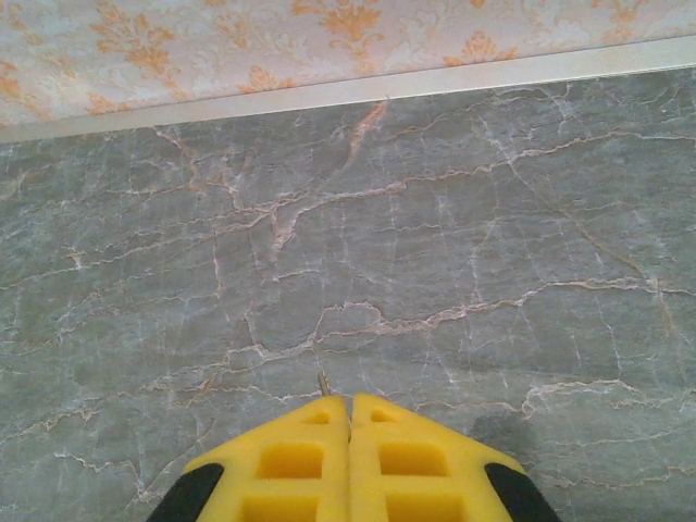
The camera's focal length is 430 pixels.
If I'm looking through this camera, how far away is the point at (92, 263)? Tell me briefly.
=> Depth: 25.5cm.
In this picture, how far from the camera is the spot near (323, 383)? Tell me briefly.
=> About 18.3cm from the camera.
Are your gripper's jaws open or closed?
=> Closed, or very nearly
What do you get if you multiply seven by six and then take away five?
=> Thirty-seven
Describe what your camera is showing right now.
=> A yellow gripper is over a grey, marble-patterned surface with pale veins, with a light strip and an orange floral pattern along the top, and a small thin metallic-looking thing near the jaw tips.
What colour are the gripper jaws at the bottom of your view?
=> Yellow, with black parts
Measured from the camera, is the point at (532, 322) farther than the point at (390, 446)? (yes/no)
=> Yes.
